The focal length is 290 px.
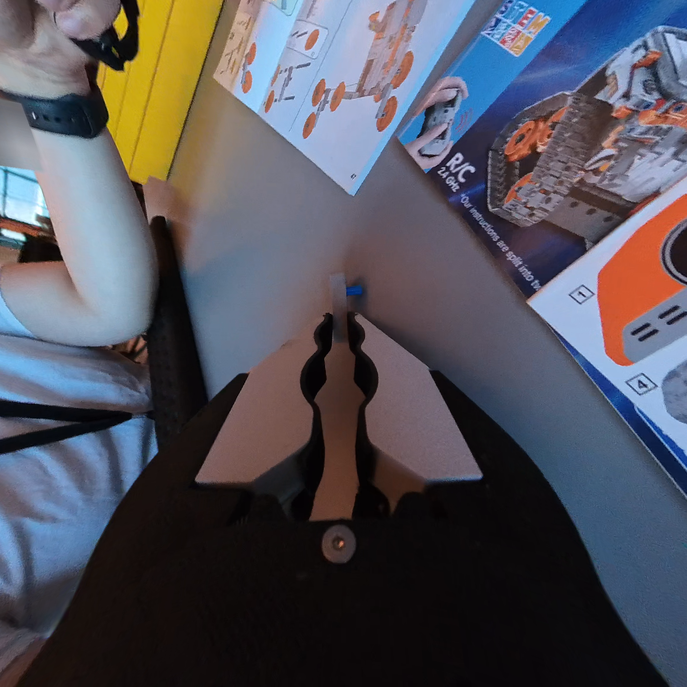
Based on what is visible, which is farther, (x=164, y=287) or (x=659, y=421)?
(x=164, y=287)

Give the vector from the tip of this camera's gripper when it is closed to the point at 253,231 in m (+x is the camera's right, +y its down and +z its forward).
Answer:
(-0.077, -0.084, 0.098)

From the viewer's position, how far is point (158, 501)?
0.060 m

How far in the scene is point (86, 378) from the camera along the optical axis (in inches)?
14.23

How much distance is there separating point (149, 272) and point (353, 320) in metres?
0.319

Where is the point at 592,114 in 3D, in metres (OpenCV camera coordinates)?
(0.078, -0.072, 0.091)

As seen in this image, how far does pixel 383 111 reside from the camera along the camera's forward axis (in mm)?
156

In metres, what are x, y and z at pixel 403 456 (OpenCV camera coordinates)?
(0.014, 0.027, 0.069)

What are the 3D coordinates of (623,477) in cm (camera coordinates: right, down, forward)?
(7.7, 3.7, 7.9)

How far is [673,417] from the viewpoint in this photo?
2.84 inches

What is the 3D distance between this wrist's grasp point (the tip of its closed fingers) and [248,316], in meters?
0.117

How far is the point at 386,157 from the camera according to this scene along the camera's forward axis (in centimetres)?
15.2

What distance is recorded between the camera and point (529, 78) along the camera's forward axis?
4.09 inches

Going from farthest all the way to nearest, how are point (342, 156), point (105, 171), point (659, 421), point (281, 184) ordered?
point (105, 171), point (281, 184), point (342, 156), point (659, 421)

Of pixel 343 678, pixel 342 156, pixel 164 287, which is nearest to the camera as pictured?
pixel 343 678

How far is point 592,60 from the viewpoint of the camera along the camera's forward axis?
92 millimetres

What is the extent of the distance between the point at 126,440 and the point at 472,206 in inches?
17.13

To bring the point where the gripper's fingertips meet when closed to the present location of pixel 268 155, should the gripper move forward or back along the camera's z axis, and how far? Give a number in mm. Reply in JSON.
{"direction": "forward", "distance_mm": 93}

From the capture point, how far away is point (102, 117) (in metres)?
0.232

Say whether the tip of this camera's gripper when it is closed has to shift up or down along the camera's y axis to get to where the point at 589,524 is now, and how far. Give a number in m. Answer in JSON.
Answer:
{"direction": "down", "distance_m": 0.065}

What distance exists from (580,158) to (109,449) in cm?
46.7

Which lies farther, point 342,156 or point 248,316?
point 248,316

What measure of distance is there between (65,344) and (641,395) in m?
0.530

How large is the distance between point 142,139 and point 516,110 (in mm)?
551

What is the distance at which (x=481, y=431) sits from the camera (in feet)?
0.248

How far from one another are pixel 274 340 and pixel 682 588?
20.1cm
